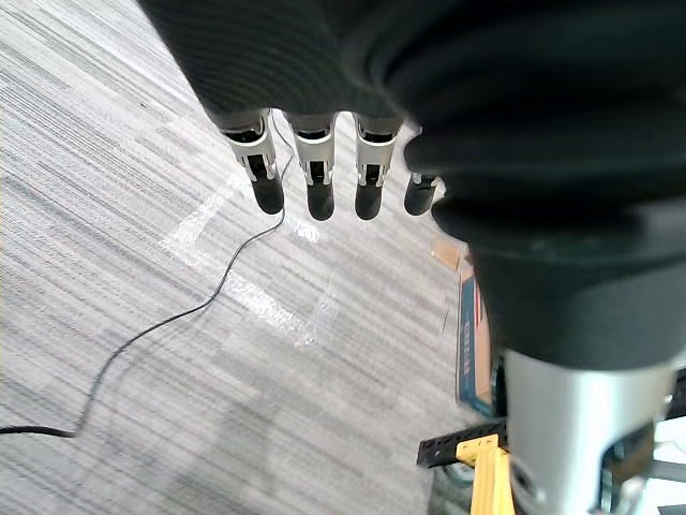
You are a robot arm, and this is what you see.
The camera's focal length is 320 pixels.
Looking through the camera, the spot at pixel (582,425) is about 7.3 centimeters away.
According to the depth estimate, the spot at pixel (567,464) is 8.4 centimeters from the camera.
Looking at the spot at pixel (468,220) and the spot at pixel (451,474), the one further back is the spot at pixel (451,474).
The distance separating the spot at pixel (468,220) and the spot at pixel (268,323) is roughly 62.8 centimeters.
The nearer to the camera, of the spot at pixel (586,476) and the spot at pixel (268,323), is the spot at pixel (586,476).
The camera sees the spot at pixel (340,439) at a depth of 58.3 centimeters.
